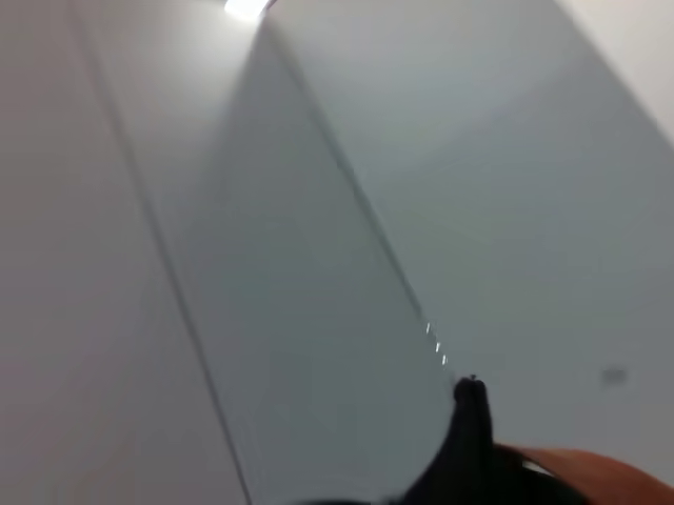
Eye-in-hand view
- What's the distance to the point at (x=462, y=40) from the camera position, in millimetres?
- Somewhere near 960 mm.
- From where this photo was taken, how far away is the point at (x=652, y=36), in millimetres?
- It's 929 mm away.
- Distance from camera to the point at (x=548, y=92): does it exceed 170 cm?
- Nope.
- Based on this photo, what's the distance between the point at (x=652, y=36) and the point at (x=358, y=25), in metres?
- It comes to 0.444 m.
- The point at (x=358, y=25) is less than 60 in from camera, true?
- Yep.
